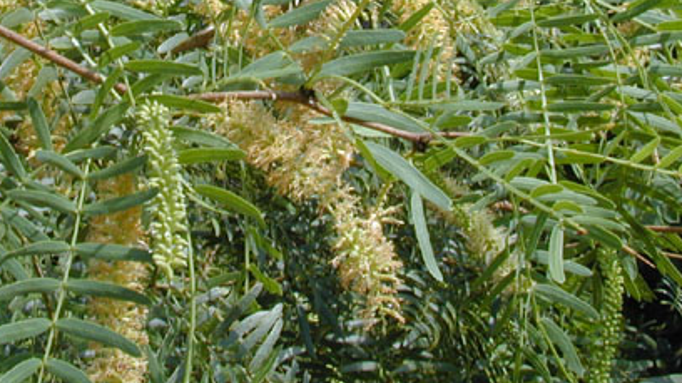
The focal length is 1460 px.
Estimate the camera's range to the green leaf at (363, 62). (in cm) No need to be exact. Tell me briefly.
It's 51 centimetres away.
